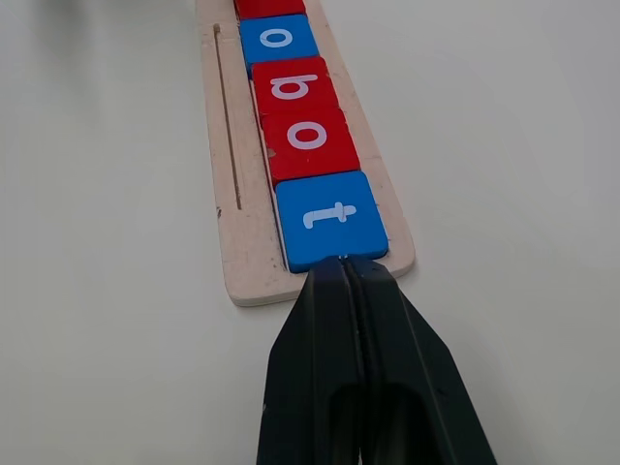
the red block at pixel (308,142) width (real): 0.03 meters
